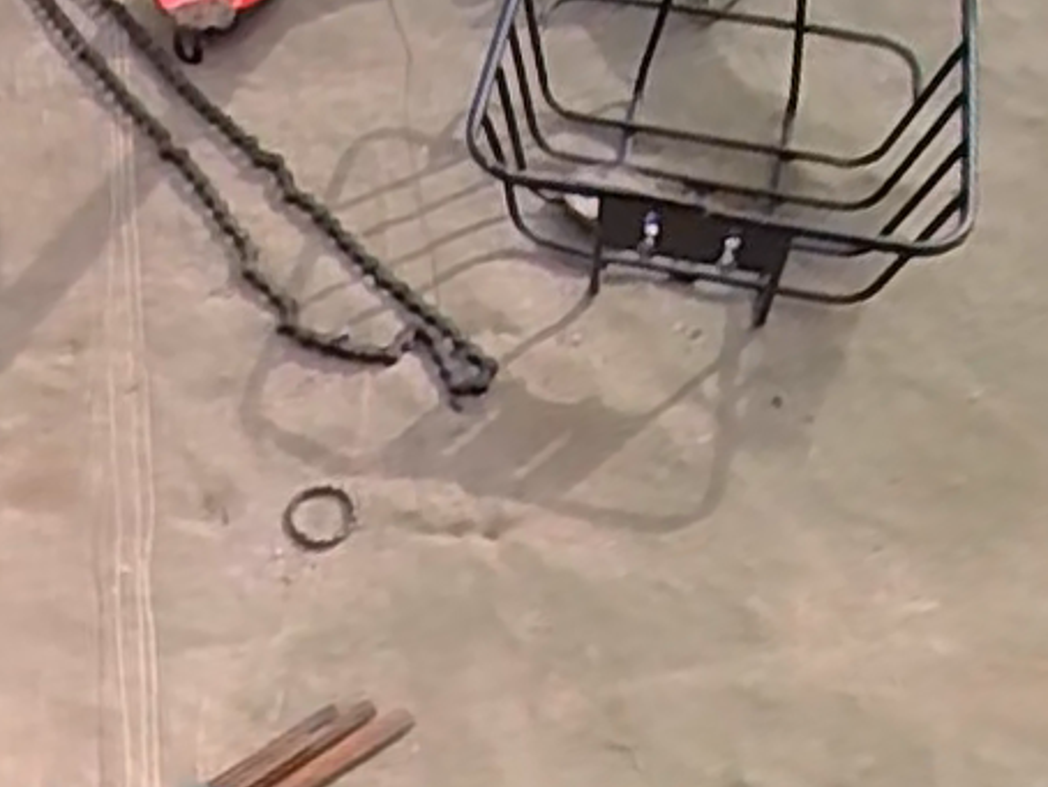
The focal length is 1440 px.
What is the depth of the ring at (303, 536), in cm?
76.3
